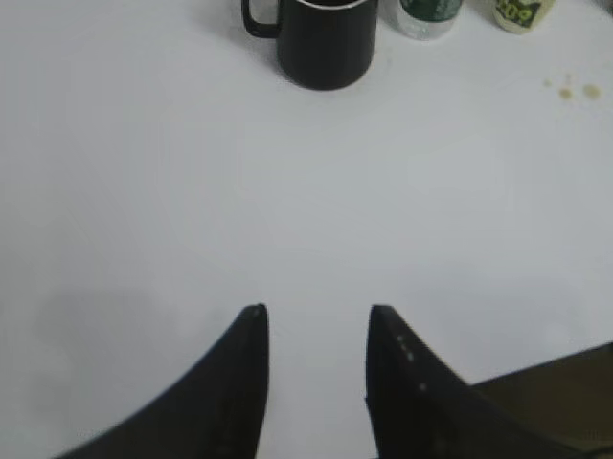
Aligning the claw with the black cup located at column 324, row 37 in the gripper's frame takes 0.009 metres to the right and 0.071 metres up.
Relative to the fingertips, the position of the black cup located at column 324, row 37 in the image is higher.
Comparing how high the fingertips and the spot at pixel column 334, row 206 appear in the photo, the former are lower.
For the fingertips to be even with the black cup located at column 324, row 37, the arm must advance 0.305 metres.
